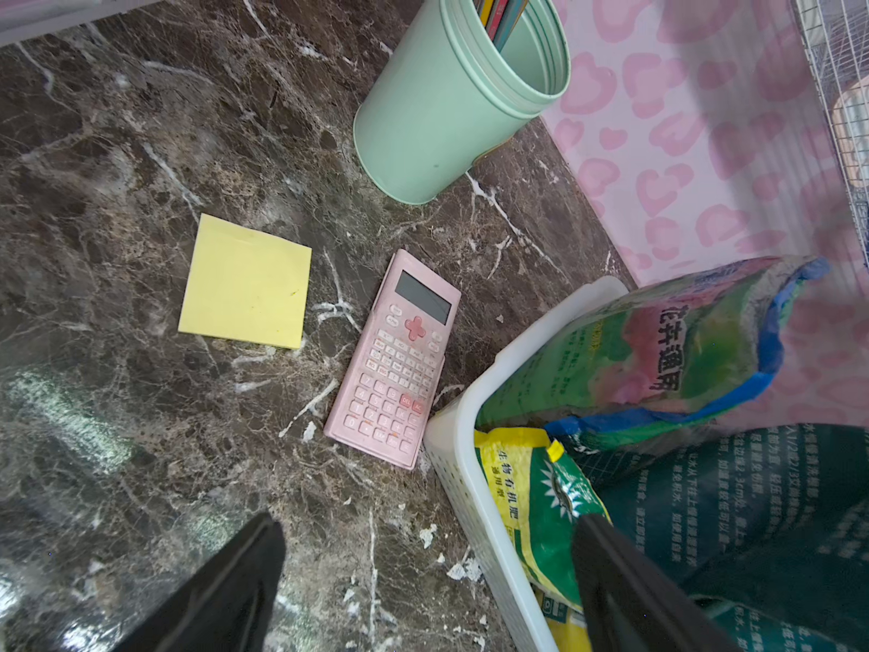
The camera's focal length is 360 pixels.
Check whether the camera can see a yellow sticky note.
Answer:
yes
